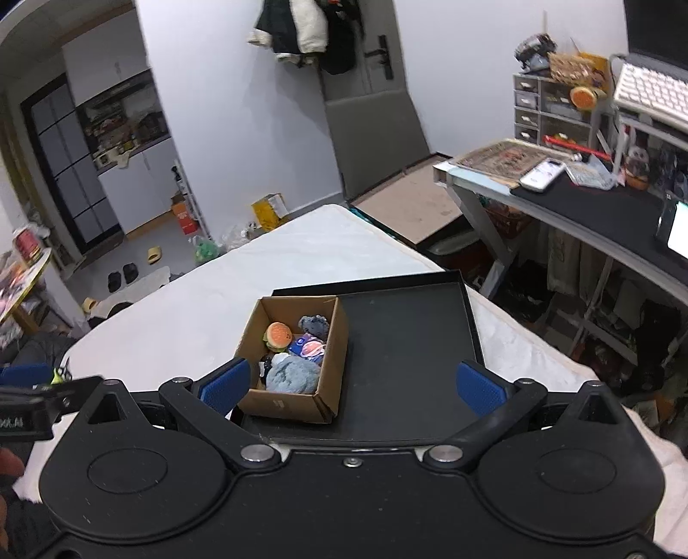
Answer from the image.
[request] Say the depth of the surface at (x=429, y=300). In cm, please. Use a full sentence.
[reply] By my estimate, the surface at (x=429, y=300) is 61.9 cm from the camera.
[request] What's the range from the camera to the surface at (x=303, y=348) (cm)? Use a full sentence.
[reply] Along the camera's viewing axis, the surface at (x=303, y=348) is 54.3 cm out.
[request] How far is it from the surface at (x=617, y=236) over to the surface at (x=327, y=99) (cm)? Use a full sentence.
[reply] Measured in 3D, the distance from the surface at (x=617, y=236) to the surface at (x=327, y=99) is 176.0 cm.
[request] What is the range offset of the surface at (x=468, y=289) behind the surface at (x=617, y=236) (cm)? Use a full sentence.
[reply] The additional distance from the camera to the surface at (x=468, y=289), beyond the surface at (x=617, y=236), is 28.0 cm.
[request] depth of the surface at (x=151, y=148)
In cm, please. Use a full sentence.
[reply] Relative to the camera, the surface at (x=151, y=148) sits at a depth of 217.4 cm.
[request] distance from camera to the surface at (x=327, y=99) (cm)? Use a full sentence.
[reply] Looking through the camera, the surface at (x=327, y=99) is about 166.6 cm away.
